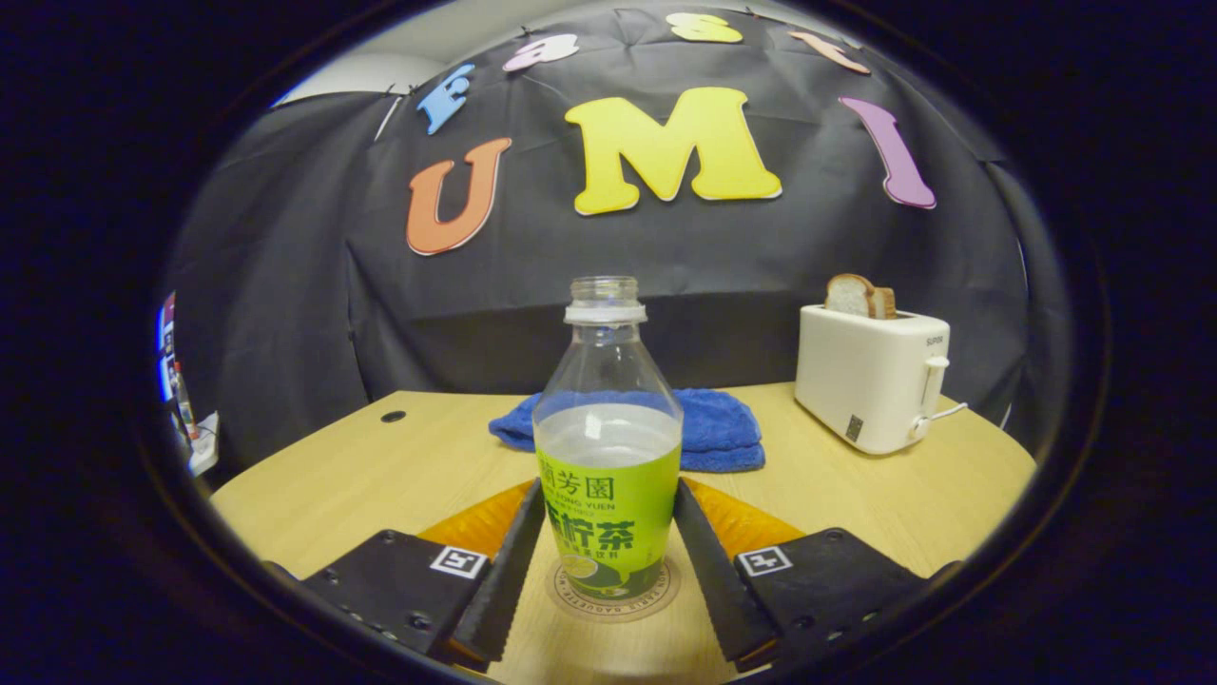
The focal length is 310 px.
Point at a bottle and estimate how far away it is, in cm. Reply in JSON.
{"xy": [606, 415], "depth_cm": 10.1}
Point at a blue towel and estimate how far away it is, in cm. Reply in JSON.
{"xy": [720, 445], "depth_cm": 28.5}
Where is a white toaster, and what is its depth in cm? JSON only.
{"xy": [872, 360], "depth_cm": 22.4}
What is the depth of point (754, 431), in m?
0.289
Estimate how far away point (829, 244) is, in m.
0.369
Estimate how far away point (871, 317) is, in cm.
25.8
